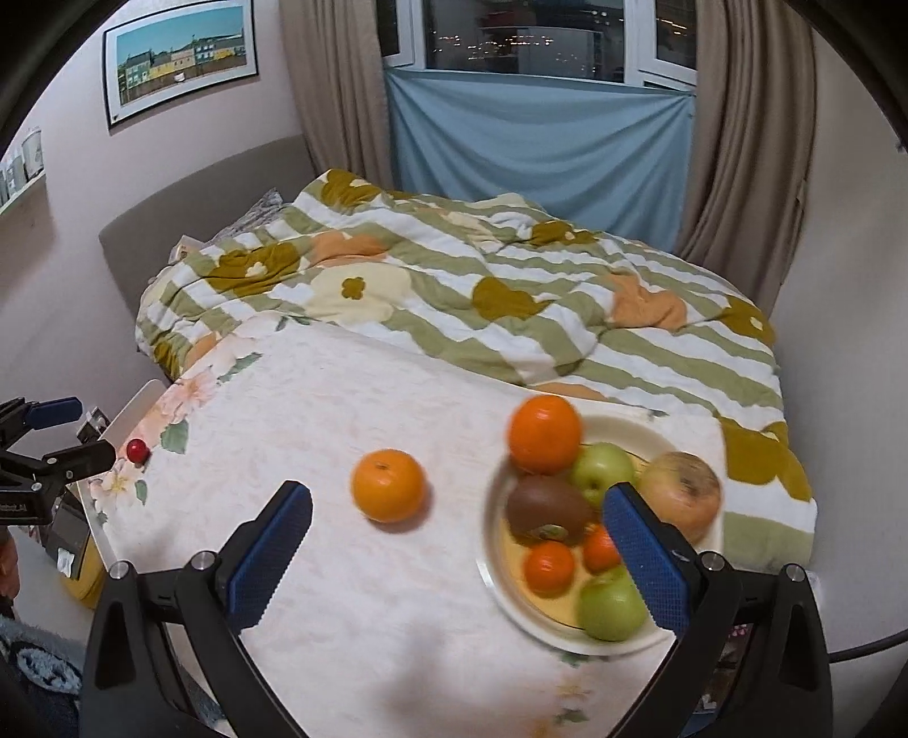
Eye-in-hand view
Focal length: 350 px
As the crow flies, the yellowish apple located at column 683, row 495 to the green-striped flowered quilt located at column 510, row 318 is 515 mm.
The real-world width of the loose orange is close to 59 mm.
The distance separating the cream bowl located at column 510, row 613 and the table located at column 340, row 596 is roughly 128 mm.
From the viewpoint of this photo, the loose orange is 239 mm away.
